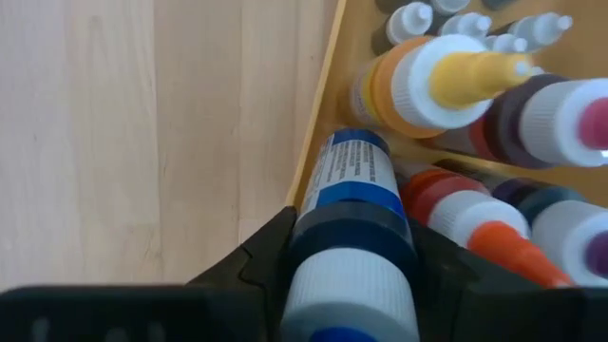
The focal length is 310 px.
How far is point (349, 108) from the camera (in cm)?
16.6
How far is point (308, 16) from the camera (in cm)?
17.2
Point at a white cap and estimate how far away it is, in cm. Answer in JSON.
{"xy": [349, 291], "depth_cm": 5.6}
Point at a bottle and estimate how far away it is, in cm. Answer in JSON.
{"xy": [448, 66], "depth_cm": 8.7}
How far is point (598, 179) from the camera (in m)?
0.143
